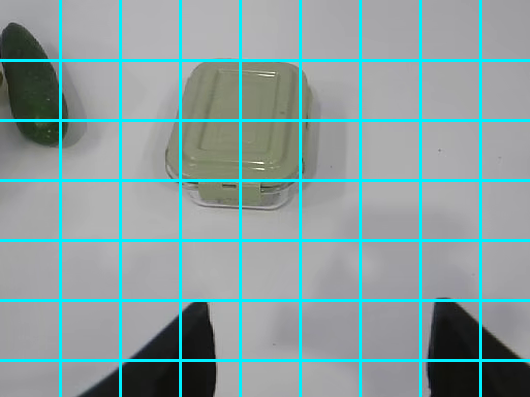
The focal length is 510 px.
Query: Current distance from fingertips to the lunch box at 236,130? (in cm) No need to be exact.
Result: ~30 cm
